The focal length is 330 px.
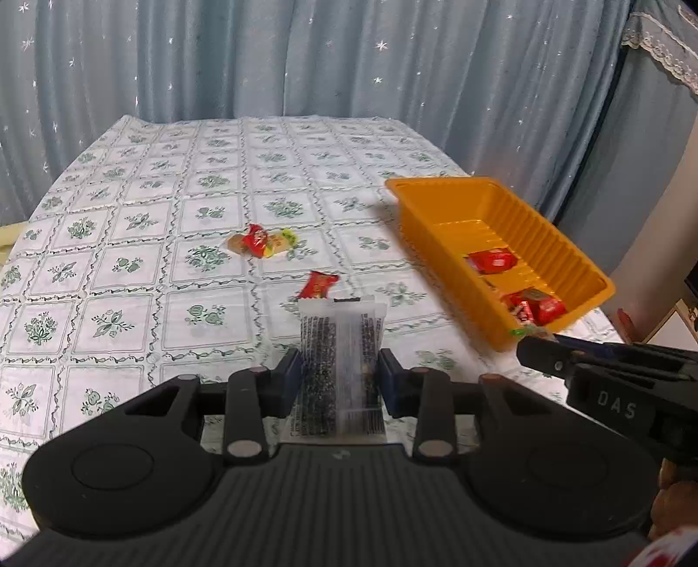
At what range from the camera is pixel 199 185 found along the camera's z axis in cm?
45.1

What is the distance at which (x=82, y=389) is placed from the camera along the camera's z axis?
206mm

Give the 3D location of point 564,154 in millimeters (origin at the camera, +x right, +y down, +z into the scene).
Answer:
(941, -551, 1110)

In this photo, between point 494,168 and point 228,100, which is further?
point 494,168

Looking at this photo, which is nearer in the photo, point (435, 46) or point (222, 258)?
point (222, 258)

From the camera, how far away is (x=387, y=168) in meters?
0.577

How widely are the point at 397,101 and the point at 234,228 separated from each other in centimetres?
69.1

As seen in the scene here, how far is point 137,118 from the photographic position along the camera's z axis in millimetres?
625

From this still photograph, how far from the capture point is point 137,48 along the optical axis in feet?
1.688

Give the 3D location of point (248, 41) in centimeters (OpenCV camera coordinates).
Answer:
(-23.7, -57.4, 59.4)

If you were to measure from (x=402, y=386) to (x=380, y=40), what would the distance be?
2.952 feet

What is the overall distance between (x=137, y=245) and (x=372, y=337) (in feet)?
1.122

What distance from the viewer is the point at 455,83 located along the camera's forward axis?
88.1cm

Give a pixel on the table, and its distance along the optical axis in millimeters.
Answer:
(130,196), 405 millimeters

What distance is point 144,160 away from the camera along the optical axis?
1.641 feet

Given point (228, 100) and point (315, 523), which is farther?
point (228, 100)

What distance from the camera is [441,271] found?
36.8 centimetres

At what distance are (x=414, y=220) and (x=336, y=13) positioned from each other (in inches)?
27.19
